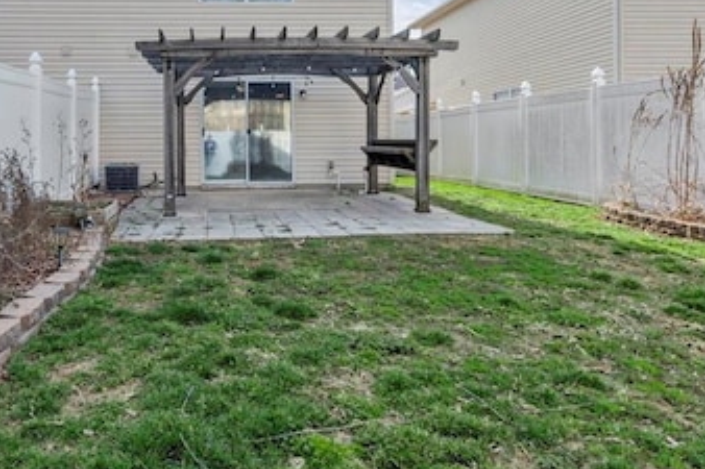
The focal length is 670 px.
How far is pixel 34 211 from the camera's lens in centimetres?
533

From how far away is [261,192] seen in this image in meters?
11.4

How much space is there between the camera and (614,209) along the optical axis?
9.26m

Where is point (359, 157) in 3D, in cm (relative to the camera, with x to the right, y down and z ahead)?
(9, -141, 1225)

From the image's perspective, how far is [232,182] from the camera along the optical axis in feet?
38.7

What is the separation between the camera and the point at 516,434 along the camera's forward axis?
116 inches

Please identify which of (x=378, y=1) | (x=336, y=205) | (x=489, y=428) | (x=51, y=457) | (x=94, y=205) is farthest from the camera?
(x=378, y=1)

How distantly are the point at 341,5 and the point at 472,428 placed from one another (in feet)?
32.7

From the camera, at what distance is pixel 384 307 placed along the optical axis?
463 centimetres

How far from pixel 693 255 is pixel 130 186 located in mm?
8183

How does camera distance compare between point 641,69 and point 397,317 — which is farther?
point 641,69

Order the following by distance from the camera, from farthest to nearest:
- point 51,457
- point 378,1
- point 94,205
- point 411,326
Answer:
point 378,1
point 94,205
point 411,326
point 51,457

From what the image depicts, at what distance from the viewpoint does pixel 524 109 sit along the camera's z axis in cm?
1243

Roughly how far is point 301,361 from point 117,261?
9.15ft

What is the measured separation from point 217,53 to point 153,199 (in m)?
3.24

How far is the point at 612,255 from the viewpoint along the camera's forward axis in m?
6.81

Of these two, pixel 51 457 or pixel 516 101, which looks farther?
pixel 516 101

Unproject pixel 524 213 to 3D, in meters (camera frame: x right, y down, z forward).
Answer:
(2.26, -0.32, 9.68)

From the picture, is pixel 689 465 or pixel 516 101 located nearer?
pixel 689 465

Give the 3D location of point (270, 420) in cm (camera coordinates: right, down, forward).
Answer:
(-36, 76, 285)

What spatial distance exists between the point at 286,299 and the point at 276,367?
4.35 feet

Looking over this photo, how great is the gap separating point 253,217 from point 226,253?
7.54 ft

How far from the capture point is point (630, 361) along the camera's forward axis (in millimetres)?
3868
